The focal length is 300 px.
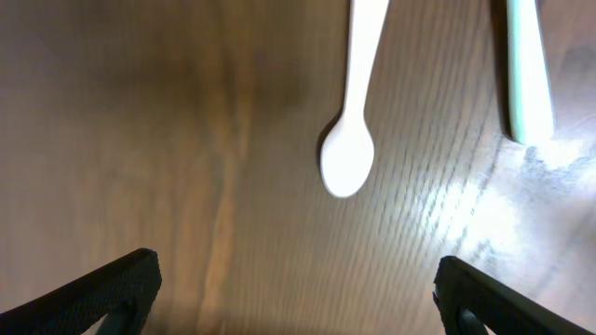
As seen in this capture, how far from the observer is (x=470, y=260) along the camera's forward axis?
21.5 cm

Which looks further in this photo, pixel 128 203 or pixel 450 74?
pixel 128 203

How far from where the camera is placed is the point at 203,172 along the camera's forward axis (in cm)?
22.1

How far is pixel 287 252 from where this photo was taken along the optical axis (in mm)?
230

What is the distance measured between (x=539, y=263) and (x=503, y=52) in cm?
14.8

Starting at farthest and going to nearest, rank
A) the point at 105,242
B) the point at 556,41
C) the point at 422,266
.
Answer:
the point at 105,242 > the point at 422,266 > the point at 556,41

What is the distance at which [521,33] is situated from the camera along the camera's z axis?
0.170 metres

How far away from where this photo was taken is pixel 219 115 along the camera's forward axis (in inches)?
8.20

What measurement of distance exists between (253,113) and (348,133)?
0.065m

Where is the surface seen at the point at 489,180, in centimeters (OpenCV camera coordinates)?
(12.8, 0.9, 19.8)

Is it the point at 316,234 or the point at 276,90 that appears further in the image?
the point at 316,234

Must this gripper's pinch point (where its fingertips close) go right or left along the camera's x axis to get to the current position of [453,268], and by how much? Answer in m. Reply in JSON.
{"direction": "right", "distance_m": 0.045}

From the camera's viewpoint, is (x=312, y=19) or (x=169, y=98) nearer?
(x=312, y=19)

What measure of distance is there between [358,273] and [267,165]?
107 mm

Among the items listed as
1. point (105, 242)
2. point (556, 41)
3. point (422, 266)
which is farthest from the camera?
point (105, 242)

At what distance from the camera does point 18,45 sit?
0.695ft

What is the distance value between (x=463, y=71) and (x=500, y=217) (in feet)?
0.336

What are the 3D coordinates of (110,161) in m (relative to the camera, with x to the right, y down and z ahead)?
(-0.140, -0.004, 0.227)

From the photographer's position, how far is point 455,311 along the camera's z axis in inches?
3.34

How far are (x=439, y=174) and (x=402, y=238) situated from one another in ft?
0.172

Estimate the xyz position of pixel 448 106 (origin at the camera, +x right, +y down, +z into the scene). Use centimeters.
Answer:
(9.7, -3.8, 19.0)

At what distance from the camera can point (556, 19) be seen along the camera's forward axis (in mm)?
171

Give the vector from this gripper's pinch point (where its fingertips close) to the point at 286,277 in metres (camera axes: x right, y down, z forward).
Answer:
(-0.007, 0.052, 0.141)

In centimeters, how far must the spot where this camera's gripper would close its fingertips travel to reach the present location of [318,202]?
12.3

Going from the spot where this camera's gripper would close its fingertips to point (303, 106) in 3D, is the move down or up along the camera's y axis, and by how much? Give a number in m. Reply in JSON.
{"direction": "up", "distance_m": 0.074}

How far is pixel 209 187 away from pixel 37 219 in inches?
6.13

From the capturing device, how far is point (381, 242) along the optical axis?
8.63 inches
